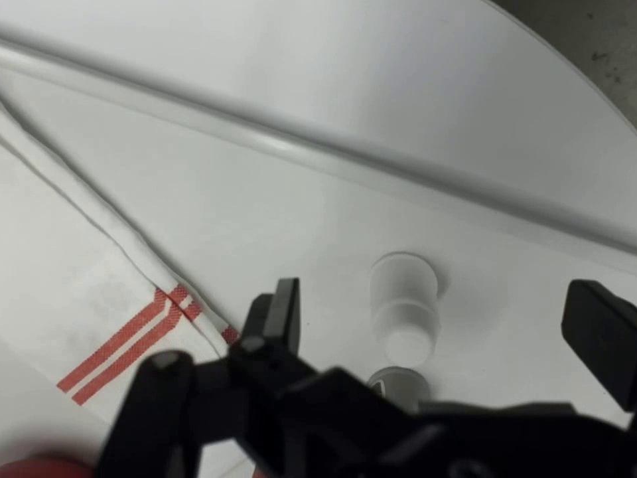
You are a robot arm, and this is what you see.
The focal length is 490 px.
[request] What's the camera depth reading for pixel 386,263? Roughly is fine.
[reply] 31 centimeters or so.
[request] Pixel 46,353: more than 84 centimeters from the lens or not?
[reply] nope
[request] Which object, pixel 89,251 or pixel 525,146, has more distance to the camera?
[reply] The farther one is pixel 89,251.
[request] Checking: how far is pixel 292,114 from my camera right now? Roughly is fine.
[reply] Pixel 292,114 sits about 29 centimeters away.
